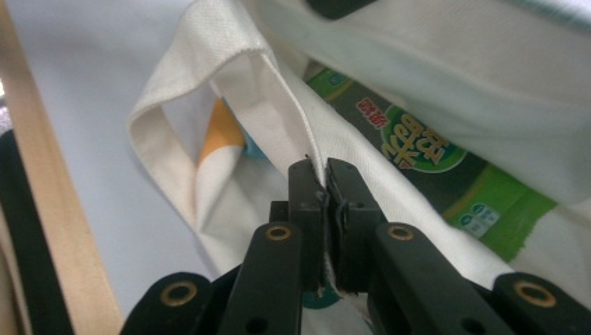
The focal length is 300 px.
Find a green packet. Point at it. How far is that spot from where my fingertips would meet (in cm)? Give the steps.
Where the fingertips would meet: at (318, 184), depth ≈ 11.2 cm
Green packet: at (481, 198), depth ≈ 15.8 cm
Ahead = object depth − fingertip depth = 15.8 − 11.2 = 4.6 cm
Right of the fingertips ≈ 8.9 cm
Down from the fingertips ≈ 1.0 cm
Distance = √(ahead² + right² + down²) = √(4.6² + 8.9² + 1.0²) = 10.1 cm
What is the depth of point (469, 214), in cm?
15.5
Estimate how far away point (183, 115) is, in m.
0.207
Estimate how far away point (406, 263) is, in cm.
6.0
